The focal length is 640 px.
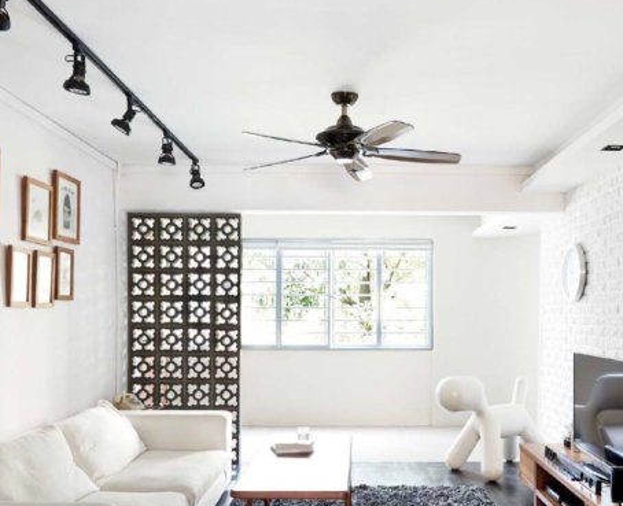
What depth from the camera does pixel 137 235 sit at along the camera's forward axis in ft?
18.1

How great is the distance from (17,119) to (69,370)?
5.54 ft

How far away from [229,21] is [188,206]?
9.49 ft

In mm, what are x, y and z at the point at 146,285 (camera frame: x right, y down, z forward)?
(-1394, 289, 5493)

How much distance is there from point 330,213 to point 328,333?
248cm

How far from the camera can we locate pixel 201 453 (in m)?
4.29

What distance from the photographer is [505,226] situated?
20.9 feet

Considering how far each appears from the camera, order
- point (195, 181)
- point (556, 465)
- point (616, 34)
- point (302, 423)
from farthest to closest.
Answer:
point (302, 423)
point (195, 181)
point (556, 465)
point (616, 34)

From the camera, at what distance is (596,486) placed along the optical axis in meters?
3.22

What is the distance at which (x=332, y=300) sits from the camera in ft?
24.7

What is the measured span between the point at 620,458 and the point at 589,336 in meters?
1.51

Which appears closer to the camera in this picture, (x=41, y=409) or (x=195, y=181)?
(x=41, y=409)

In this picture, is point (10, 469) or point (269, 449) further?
point (269, 449)

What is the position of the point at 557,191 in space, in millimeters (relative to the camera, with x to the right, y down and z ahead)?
(2098, -518, 5400)

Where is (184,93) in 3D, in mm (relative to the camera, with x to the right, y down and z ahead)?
(-696, -872, 3649)

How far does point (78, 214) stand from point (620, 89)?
11.7ft

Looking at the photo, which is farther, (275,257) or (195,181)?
(275,257)

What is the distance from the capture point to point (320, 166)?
5.28 meters

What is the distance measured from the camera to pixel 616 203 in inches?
172

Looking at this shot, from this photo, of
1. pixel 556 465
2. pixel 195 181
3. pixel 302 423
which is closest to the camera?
pixel 556 465

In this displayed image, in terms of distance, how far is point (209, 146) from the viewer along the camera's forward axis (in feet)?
15.7

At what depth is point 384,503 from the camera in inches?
164

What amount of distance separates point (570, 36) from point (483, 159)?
231 cm
